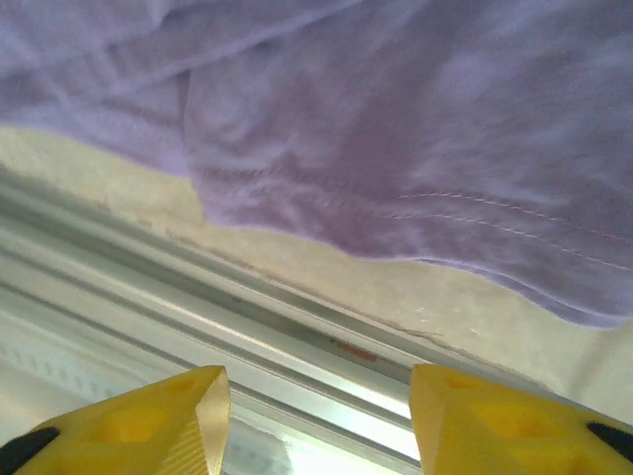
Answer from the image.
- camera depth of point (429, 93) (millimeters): 95
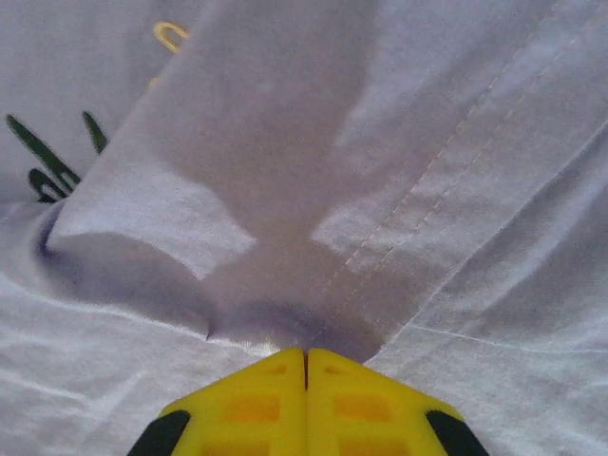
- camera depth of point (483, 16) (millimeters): 70
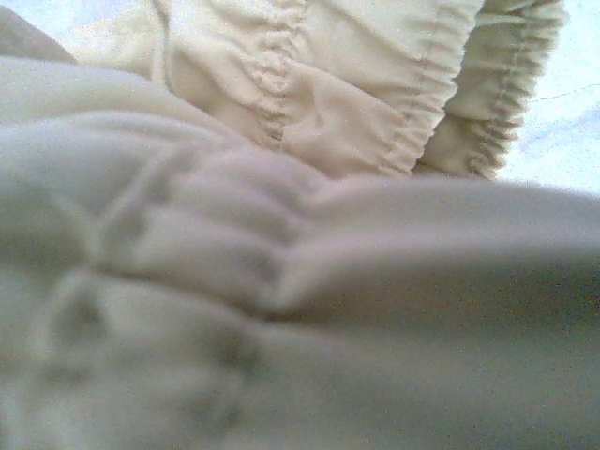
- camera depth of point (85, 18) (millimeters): 193
